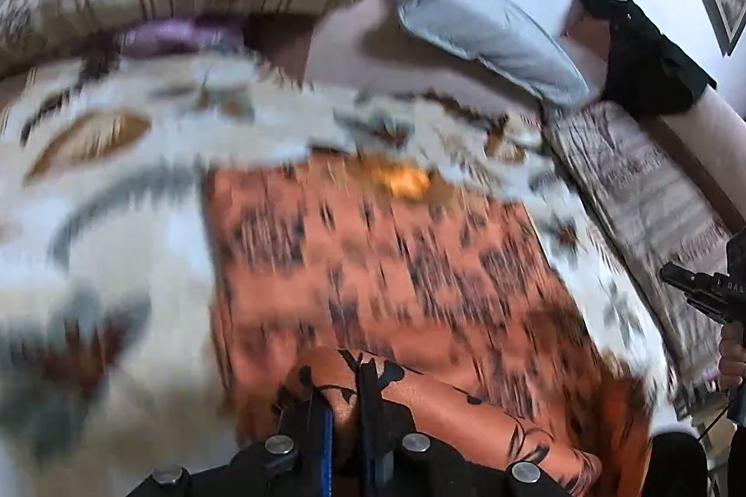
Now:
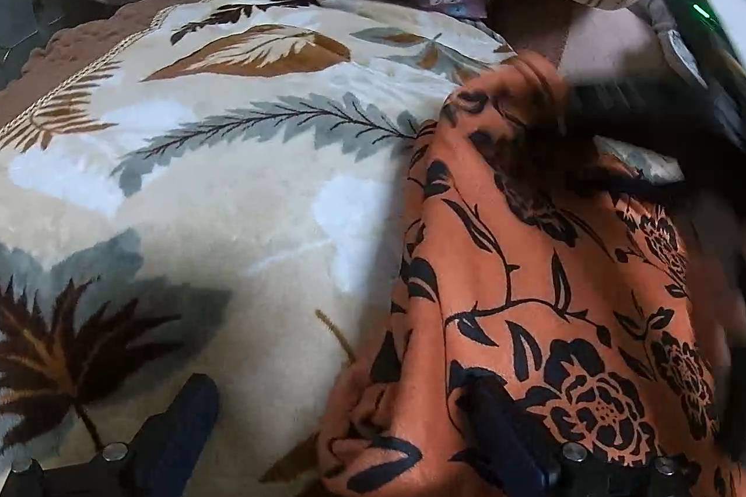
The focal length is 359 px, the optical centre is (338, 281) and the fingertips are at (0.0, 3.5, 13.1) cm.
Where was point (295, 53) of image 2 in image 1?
[116, 132]
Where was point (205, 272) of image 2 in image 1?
[132, 294]
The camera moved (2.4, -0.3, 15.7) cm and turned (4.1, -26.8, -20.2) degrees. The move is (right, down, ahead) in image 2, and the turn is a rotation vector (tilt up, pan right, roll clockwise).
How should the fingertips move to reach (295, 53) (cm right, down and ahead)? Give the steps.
In image 1: (116, 132)
Lens distortion: too large to triangulate
Estimated depth ~ 25.5 cm
Right of the camera ~ -3.6 cm
Down from the camera ~ -19.2 cm
Offset = (right, down, depth) - fingertips = (-3.6, -19.2, 25.5) - (0.0, 3.5, 13.1) = (-3.6, -22.7, 12.4) cm
Between the fingers? no
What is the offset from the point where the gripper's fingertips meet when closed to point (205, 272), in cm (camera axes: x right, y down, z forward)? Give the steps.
In image 1: (132, 294)
Lens distortion: too large to triangulate
Estimated depth ~ 13.9 cm
Right of the camera ~ -5.4 cm
Down from the camera ~ -0.4 cm
Offset = (right, down, depth) - fingertips = (-5.4, -0.4, 13.9) - (0.0, 3.5, 13.1) = (-5.4, -3.9, 0.8) cm
Between the fingers? no
